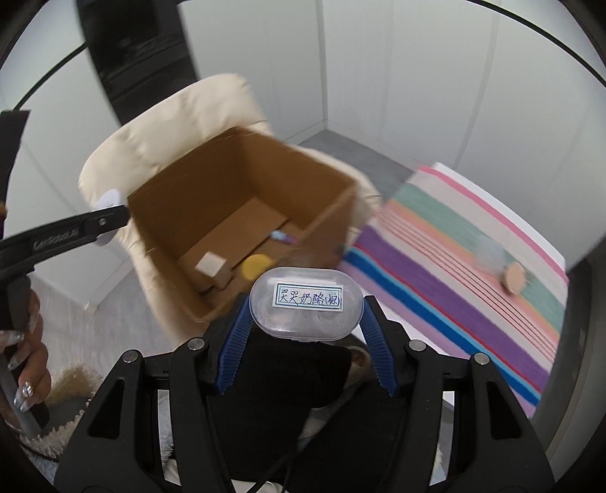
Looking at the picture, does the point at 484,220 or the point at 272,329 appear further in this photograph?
the point at 484,220

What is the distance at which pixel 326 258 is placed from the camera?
1.203ft

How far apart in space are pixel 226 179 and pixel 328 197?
9.94 inches

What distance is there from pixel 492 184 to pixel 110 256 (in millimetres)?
1921

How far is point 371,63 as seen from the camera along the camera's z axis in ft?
2.980

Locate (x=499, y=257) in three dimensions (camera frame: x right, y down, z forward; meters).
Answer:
(0.426, 0.040, 0.375)

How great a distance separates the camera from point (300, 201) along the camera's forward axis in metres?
0.456

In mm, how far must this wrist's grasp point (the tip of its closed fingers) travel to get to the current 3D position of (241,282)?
364

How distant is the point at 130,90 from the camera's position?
0.552 metres

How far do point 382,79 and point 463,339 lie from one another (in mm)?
1179

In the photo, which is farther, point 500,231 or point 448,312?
point 500,231

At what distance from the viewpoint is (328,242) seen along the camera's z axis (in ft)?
1.081

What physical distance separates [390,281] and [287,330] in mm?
343

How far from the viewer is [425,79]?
771 mm

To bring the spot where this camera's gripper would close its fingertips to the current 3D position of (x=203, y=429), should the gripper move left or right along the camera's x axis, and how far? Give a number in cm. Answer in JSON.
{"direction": "left", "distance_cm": 2.6}

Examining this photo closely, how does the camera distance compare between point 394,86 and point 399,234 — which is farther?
point 394,86

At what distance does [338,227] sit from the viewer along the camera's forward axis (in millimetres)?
328

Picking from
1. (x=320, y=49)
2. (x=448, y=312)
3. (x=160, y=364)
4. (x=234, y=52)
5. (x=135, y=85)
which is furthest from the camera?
(x=320, y=49)

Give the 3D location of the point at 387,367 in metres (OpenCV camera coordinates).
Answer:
(0.030, 0.046, 0.071)

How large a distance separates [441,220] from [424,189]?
0.102m

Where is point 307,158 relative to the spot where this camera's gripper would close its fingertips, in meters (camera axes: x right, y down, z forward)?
(0.005, -0.165, 0.228)

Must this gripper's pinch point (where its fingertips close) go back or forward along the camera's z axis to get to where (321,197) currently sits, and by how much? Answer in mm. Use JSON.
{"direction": "forward", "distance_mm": 269}

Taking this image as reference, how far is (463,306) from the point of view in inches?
14.14

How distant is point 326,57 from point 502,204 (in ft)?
3.962

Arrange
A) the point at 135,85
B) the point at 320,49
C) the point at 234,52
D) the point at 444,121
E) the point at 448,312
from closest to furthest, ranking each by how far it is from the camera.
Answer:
the point at 448,312
the point at 135,85
the point at 234,52
the point at 444,121
the point at 320,49

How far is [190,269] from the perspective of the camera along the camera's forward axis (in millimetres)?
486

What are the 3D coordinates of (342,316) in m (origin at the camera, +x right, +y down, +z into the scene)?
(0.020, 0.039, 0.113)
